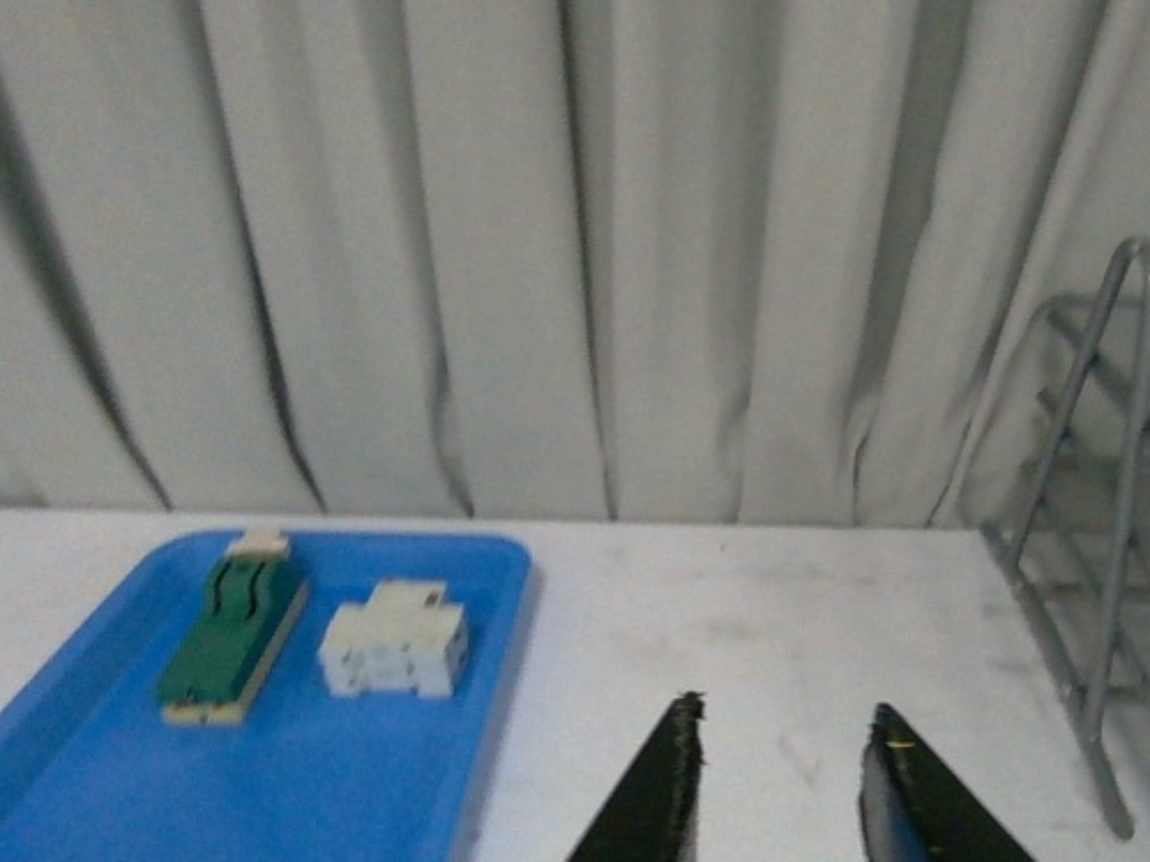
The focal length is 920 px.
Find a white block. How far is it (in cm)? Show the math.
Position in the image: (397, 639)
Endpoints: (323, 638), (466, 638)
Size in pixels = 466 - 323 = 143 px
Physical size: about 8.1 cm
Distance from the camera = focal length * physical size / size in pixels = 920 * 8.1 / 143 = 52.1 cm
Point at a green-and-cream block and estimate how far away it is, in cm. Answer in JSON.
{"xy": [229, 630], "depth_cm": 54.5}
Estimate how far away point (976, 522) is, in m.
0.685
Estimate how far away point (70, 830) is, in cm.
46.0
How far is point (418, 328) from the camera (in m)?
0.584
